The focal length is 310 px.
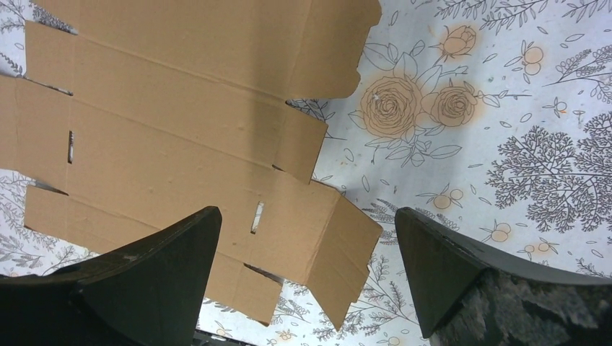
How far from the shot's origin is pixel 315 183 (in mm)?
236

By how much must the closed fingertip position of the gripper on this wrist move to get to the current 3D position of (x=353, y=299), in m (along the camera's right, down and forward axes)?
(0.031, 0.065, 0.061)

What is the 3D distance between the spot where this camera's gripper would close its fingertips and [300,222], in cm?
10.0

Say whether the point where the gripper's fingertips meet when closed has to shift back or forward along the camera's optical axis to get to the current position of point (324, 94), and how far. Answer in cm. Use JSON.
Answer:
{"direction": "forward", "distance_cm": 5.8}

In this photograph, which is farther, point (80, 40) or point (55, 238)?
point (55, 238)

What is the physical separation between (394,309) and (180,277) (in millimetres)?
201

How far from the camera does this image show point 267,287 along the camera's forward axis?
266mm

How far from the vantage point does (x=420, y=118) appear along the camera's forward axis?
0.210 m

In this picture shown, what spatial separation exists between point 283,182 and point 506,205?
160mm

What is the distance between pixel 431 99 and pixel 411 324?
17.9 cm

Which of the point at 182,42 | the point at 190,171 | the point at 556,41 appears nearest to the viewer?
the point at 556,41

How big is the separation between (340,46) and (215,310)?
25.1 centimetres

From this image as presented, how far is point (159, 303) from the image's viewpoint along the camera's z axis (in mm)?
91

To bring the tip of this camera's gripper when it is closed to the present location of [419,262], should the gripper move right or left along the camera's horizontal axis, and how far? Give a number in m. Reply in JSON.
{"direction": "right", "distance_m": 0.043}

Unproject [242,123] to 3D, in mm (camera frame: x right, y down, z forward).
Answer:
(-50, -40, 234)

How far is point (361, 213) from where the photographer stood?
0.211 metres

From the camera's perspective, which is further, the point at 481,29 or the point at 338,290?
the point at 338,290

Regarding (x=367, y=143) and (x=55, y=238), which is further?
(x=55, y=238)

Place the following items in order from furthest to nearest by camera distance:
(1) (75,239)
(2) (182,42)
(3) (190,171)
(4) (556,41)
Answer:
(1) (75,239)
(3) (190,171)
(2) (182,42)
(4) (556,41)

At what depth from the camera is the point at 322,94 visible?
0.683 feet

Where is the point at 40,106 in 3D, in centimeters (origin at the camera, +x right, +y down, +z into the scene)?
(-22.9, -6.0, 26.3)

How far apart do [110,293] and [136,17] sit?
0.228 metres

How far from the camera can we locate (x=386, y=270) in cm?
24.6

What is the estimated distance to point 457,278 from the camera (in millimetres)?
89

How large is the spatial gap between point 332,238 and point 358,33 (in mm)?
143

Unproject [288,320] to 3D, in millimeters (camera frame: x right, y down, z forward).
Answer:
(-18, 128, 277)

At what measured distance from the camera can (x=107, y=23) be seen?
0.232 metres
